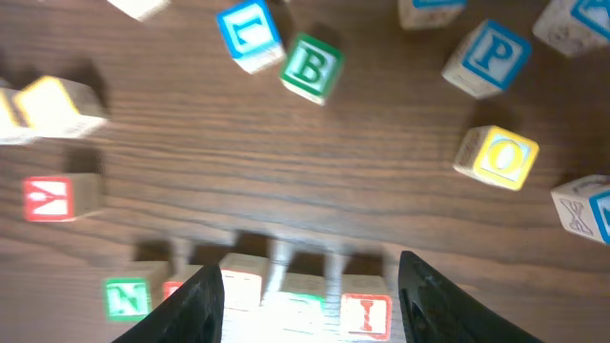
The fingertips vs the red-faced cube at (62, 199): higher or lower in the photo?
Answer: The fingertips are lower in the photo.
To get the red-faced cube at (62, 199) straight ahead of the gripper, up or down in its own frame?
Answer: You'd move down.
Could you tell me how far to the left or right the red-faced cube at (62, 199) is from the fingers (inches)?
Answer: Should be 6.3 in to the left.
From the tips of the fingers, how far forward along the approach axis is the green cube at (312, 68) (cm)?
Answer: Approximately 12.2 cm.
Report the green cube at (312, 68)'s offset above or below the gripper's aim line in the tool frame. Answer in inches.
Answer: Shift 2.0 in up.
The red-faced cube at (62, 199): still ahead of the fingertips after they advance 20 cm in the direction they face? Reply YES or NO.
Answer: NO
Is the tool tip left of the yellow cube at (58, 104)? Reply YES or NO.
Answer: NO
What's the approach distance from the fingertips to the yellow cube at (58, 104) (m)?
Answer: 0.125 m forward.
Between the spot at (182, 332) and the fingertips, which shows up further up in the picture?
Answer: The fingertips are further up in the picture.
